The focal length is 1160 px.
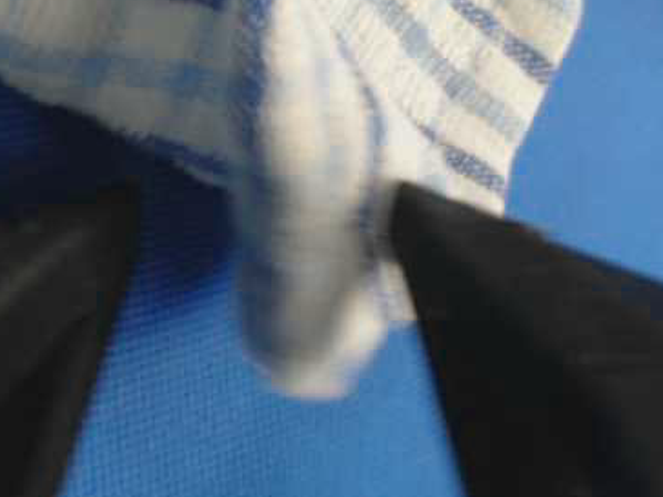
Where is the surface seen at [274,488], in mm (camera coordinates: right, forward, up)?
(-9, 185, -38)

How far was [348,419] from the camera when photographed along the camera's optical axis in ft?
0.643

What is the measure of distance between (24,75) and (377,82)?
0.217ft

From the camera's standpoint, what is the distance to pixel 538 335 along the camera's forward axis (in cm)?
10.4

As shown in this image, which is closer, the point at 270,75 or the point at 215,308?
the point at 270,75

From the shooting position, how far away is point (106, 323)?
5.99 inches

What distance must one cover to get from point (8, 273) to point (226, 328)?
0.064 metres

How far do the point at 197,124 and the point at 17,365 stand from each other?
41 mm

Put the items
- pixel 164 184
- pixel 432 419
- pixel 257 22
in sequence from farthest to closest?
1. pixel 432 419
2. pixel 164 184
3. pixel 257 22

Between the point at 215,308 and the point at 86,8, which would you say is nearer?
the point at 86,8

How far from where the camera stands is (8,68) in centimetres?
13.9

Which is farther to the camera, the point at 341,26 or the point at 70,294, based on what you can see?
the point at 341,26

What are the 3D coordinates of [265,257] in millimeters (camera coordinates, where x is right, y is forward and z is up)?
(-8, 147, -1)

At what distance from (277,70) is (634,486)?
0.060 meters

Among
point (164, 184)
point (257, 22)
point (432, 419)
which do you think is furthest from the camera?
point (432, 419)

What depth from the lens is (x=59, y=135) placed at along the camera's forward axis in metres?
0.156

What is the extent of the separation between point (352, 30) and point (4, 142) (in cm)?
6.2

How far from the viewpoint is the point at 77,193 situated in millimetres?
157

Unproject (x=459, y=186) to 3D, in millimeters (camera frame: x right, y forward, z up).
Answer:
(22, 196, 10)

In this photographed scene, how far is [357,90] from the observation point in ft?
0.461

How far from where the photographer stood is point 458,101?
0.651 ft

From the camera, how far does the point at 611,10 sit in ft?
0.801
